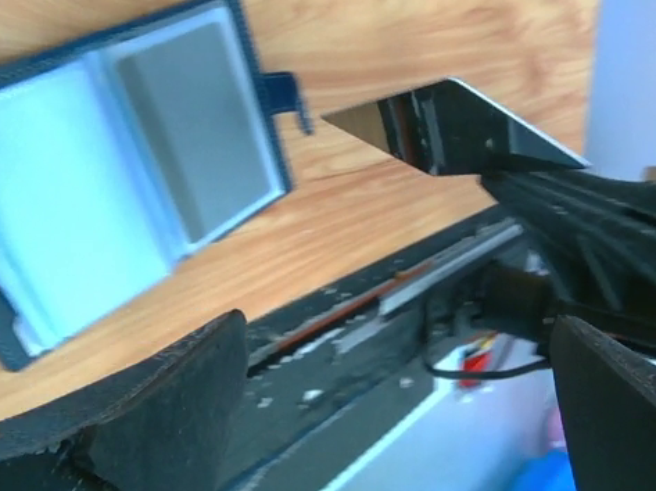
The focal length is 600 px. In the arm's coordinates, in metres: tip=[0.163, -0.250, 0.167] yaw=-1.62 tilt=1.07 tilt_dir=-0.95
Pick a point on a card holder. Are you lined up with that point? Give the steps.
Card holder: at (67, 168)
Where the gripper would land if lowered vertically: (80, 231)
Error right in the picture ≈ -0.001 m
Error up in the picture ≈ 0.025 m
Picture right, in the arm's axes = (cos(yaw), sin(yaw)) = (cos(-1.62), sin(-1.62)) = (-0.049, -0.999)
Picture up, in the arm's axes = (-sin(yaw), cos(yaw)) = (0.999, -0.049)
Move = error right × picture right + error up × picture up = -0.001 × (-0.049, -0.999) + 0.025 × (0.999, -0.049) = (0.025, 0.000) m
New position = tip + move = (0.163, -0.250) + (0.025, 0.000) = (0.188, -0.250) m
Distance to move = √(0.025² + 0.000²) = 0.025 m
Lined up (within 0.02 m)? 0.025 ≥ 0.02, so no
